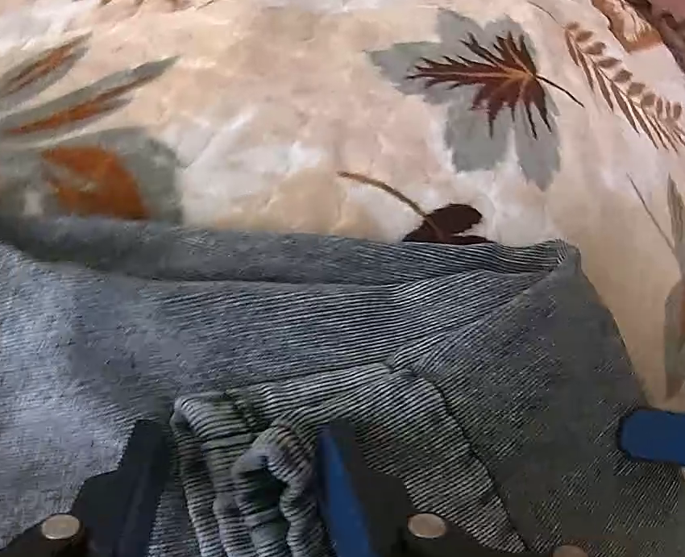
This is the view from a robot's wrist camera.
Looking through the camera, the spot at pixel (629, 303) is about 21.2 centimeters away.
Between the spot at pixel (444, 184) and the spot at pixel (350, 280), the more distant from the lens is the spot at pixel (444, 184).
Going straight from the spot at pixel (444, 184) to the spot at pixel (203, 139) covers 10.3 centimeters.
